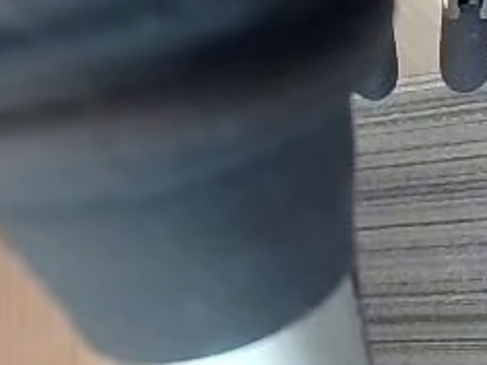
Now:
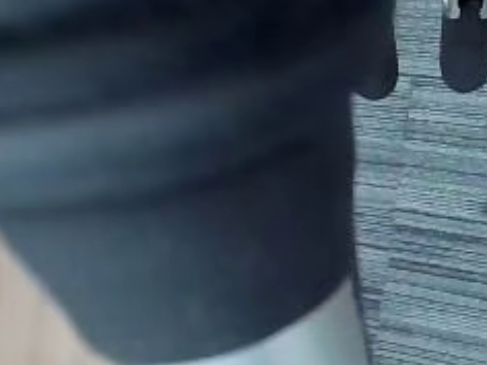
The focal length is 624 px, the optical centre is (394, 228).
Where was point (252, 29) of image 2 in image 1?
on the gripper
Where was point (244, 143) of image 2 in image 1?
on the gripper
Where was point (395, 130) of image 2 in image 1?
out of view
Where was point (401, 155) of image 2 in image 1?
out of view
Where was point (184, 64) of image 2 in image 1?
on the gripper
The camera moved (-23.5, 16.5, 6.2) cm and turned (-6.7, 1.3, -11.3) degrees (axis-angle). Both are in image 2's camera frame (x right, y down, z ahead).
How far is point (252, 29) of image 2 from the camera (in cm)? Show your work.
Same point in image 1: it moves with the camera, so can't triangulate
Depth ≈ 4.4 cm
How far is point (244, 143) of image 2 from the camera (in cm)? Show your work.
Same point in image 1: it moves with the camera, so can't triangulate
Depth ≈ 4.4 cm
